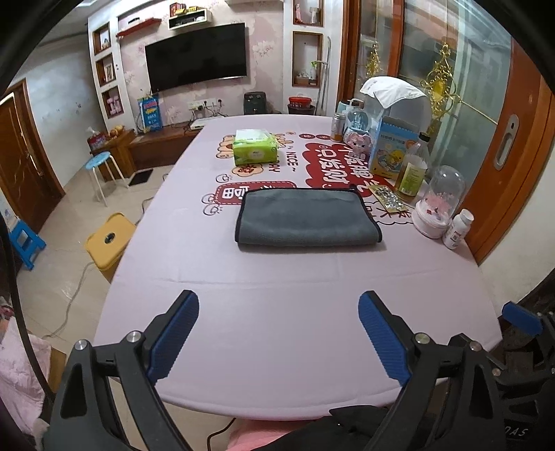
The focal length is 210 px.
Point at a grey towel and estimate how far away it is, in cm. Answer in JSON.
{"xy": [307, 217], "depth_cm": 46.5}
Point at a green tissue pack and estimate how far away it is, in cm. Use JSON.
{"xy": [255, 151], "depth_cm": 60.9}
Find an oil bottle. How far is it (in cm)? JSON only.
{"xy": [411, 173], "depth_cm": 46.7}
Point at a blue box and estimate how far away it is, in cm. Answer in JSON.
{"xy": [392, 153], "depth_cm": 54.3}
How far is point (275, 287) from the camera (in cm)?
36.6
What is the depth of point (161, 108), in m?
1.951
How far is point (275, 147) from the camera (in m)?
0.607
